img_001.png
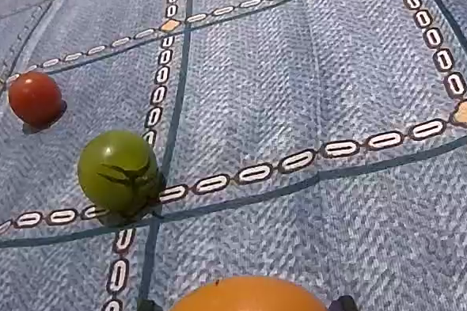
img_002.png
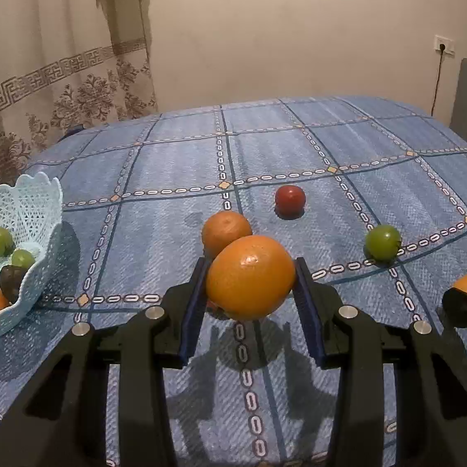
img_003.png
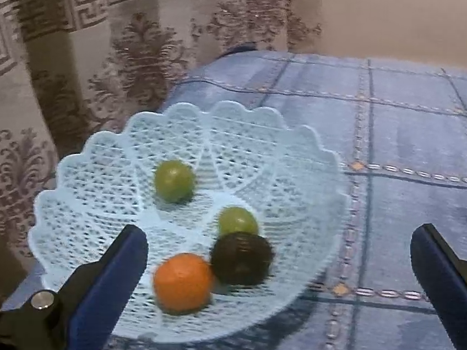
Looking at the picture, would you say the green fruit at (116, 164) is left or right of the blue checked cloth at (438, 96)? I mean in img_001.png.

left

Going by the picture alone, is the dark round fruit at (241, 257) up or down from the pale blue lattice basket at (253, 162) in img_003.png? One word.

down

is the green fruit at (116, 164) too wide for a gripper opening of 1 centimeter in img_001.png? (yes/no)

Yes.

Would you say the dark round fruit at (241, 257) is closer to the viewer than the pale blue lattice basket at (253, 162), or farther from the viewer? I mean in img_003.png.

closer

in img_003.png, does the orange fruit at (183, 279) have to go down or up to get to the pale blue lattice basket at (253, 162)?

up

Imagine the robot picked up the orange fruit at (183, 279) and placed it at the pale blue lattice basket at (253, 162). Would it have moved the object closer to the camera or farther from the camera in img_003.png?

farther

